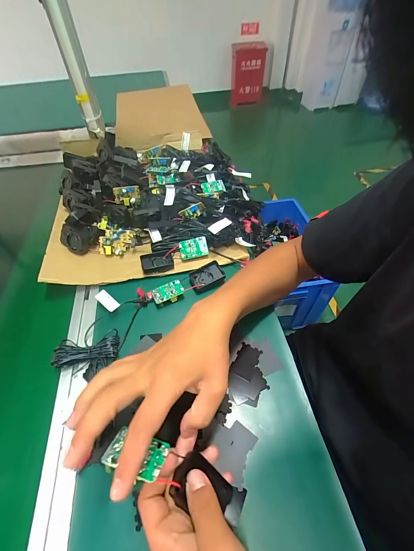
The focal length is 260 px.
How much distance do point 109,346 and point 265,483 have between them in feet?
0.860

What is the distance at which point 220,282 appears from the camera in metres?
0.469

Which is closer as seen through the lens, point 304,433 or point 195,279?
point 304,433

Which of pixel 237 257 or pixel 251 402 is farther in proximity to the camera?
pixel 237 257

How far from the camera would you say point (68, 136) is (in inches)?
30.84

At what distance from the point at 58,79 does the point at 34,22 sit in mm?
191

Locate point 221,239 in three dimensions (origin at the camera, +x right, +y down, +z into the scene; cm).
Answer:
(2.8, -7.1, 51.8)

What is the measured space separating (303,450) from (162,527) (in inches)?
7.55

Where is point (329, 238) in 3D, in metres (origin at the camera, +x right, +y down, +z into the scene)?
(0.168, -0.051, 0.361)

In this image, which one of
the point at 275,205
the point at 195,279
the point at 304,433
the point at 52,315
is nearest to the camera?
the point at 304,433

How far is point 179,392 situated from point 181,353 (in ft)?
0.129

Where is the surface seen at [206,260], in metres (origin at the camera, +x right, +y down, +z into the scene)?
(0.000, -0.029, 0.507)

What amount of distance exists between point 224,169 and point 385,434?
1.816ft

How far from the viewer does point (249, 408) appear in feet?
1.148

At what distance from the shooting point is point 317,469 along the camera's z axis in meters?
0.313

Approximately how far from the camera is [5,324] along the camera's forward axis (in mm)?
1030

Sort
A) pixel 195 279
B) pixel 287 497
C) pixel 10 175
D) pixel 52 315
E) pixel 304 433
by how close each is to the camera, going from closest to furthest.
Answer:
pixel 287 497 < pixel 304 433 < pixel 195 279 < pixel 10 175 < pixel 52 315

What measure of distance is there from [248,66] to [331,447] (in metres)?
2.820

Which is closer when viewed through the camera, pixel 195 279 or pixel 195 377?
pixel 195 377

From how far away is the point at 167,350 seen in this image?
0.891 feet

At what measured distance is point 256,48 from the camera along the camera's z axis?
2178 millimetres

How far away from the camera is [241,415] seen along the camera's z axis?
0.344 metres

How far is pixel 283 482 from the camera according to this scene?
304 millimetres
